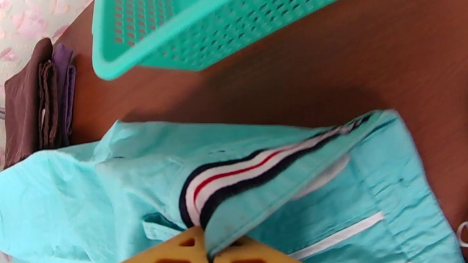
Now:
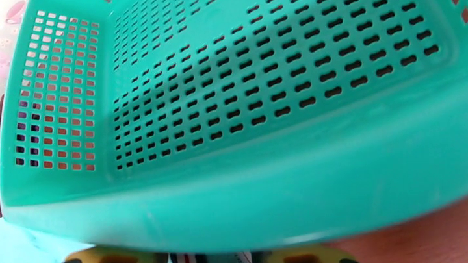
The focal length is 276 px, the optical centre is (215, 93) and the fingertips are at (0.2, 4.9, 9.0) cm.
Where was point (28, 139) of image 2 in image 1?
[125, 25]
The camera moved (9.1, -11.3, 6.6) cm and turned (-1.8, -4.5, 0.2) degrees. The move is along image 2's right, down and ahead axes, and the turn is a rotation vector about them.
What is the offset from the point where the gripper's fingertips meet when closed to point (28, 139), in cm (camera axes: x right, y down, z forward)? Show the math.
In image 1: (125, 25)
Lens distortion: too large to triangulate
Depth ≈ 18.8 cm
Right of the camera ≈ -15.9 cm
Down from the camera ≈ 3.9 cm
From the fingertips = (right, down, depth) - fingertips = (-15.9, 3.9, 18.8) - (0.2, 4.9, 9.0) = (-16.1, -1.0, 9.8) cm
Between the fingers? no
